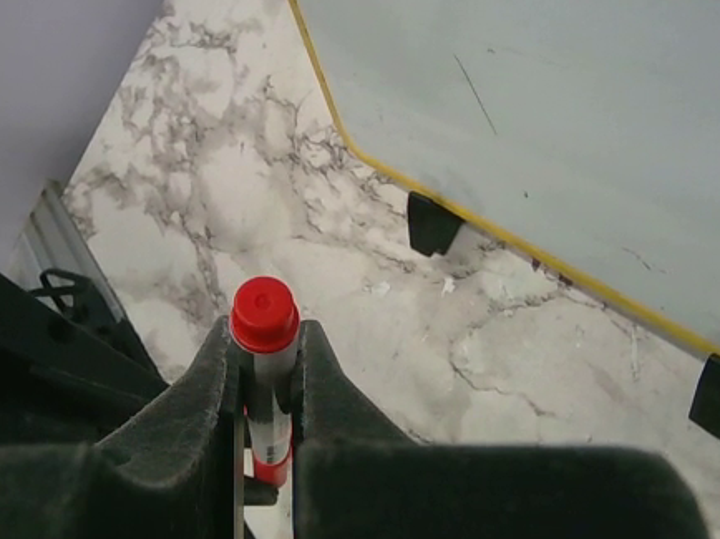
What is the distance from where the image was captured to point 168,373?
449 millimetres

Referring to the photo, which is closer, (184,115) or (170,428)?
(170,428)

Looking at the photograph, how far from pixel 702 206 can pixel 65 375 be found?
0.18 meters

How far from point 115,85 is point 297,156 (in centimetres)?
37.1

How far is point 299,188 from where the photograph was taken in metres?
0.41

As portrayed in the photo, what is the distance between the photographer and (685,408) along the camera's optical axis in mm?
238

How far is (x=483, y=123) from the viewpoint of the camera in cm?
23.9

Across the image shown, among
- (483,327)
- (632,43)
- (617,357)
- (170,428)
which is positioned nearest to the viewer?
(170,428)

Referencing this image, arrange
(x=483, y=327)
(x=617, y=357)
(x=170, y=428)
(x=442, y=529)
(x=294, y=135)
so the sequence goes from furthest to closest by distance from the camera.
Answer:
(x=294, y=135) → (x=483, y=327) → (x=617, y=357) → (x=170, y=428) → (x=442, y=529)

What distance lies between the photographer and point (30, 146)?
0.66 m

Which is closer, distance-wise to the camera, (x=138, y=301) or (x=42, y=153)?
(x=138, y=301)

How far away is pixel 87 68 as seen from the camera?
2.160 ft

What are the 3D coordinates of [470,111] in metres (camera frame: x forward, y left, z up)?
(0.240, -0.040, 0.058)

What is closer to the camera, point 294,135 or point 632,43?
point 632,43

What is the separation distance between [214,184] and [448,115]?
26.4 centimetres

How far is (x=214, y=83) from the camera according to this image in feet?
1.69

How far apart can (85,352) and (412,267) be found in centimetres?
18.2

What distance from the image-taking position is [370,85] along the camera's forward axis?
28.9 cm

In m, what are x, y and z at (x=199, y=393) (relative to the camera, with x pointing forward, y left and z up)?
(0.098, 0.024, -0.019)

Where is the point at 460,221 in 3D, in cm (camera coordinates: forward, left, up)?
(31.5, -4.7, 2.3)

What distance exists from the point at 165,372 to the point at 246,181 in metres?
0.15

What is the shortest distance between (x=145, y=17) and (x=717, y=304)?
0.64m

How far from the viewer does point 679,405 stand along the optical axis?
0.24m
